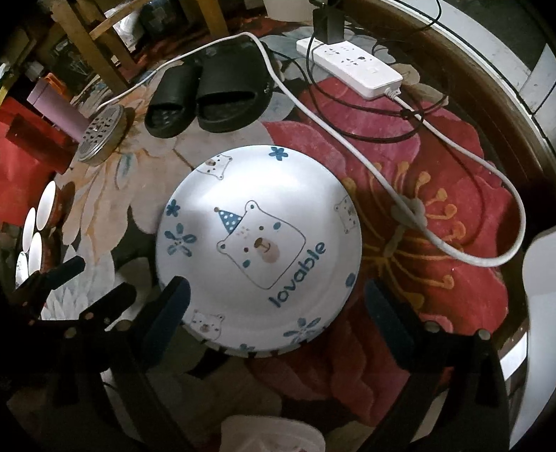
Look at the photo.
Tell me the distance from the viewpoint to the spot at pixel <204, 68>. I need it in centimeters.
25.1

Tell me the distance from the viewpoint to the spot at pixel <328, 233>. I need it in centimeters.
19.3

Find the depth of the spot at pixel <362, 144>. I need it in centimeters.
23.9

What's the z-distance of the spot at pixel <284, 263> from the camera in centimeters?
19.4

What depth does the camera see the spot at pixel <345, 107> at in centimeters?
25.8

